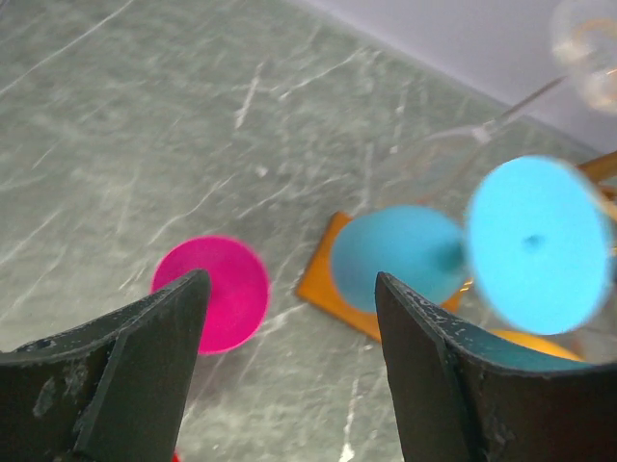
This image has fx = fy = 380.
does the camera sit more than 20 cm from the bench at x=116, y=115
yes
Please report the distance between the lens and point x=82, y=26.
It's 43.8 cm away.
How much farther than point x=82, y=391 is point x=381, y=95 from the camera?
Approximately 50.7 cm.
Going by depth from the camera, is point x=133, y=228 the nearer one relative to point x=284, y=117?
yes
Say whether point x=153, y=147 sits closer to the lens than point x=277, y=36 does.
yes
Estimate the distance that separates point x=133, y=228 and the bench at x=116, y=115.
Around 13.4 cm.
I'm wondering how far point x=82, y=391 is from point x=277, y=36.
My estimate is 55.8 cm.
